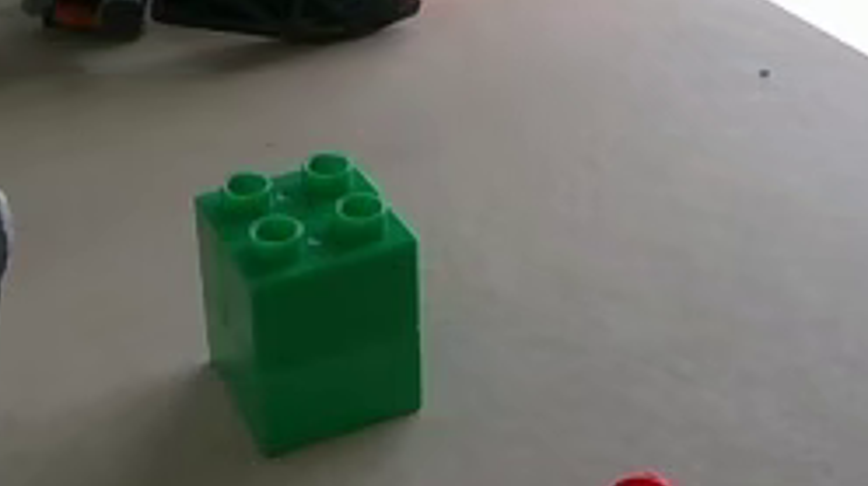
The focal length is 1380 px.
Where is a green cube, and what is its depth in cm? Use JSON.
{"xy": [309, 274], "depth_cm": 22.9}
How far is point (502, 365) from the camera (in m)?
0.256
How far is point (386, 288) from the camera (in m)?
0.235
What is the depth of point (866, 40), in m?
0.368
